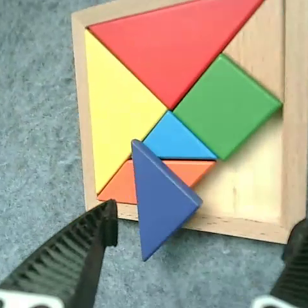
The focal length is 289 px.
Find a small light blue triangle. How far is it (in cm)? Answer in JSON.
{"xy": [176, 142], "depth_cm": 14.6}
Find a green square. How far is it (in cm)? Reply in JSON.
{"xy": [226, 106], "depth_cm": 13.2}
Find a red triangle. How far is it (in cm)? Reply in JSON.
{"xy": [175, 45], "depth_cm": 14.0}
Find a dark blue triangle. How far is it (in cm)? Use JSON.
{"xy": [159, 199], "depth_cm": 14.4}
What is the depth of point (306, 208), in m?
0.13
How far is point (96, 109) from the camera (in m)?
0.17
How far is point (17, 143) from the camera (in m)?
0.22
